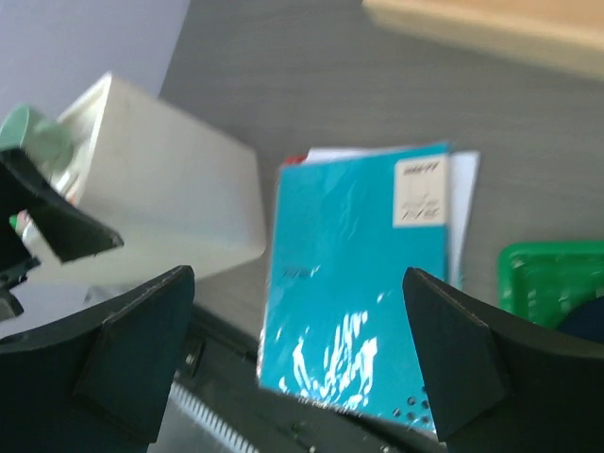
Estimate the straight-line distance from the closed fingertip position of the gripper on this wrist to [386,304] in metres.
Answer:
0.297

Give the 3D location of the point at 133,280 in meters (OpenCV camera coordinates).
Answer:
(-0.267, 0.086, 0.578)

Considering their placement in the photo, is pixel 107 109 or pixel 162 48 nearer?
pixel 107 109

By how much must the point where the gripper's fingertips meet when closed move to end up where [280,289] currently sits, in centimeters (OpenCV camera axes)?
(-2.8, 6.8, 35.6)

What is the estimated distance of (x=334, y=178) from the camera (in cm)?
49.1

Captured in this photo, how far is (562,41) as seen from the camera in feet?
1.144

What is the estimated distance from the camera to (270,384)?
48.5 cm

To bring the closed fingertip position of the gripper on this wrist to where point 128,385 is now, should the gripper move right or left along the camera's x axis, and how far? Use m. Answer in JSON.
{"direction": "left", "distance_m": 0.042}

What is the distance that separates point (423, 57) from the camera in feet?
1.571

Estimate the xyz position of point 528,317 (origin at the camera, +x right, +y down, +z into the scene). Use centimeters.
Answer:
(21.8, 8.8, 35.3)

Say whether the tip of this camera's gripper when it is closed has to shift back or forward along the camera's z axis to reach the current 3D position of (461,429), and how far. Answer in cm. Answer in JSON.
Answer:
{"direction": "back", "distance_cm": 5.4}

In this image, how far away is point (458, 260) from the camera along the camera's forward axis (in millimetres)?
405

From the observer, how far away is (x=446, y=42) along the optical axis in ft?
1.522

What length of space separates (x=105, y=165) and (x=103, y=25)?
0.540 m

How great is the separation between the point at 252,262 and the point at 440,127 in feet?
1.082

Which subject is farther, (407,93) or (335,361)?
(407,93)

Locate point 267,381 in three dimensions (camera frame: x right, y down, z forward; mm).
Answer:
(-48, 207, 488)

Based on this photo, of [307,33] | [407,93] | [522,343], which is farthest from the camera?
[307,33]

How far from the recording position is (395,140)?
0.479m

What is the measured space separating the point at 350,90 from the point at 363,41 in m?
0.077

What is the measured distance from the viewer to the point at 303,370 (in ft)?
1.520

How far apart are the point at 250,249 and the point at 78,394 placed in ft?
1.556

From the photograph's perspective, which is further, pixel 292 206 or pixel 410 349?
pixel 292 206

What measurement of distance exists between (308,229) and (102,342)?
16.56 inches

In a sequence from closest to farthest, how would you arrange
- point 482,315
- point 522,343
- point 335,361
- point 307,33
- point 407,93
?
point 522,343 < point 482,315 < point 335,361 < point 407,93 < point 307,33

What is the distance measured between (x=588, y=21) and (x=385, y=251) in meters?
0.315

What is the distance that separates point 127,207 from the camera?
15.31 inches
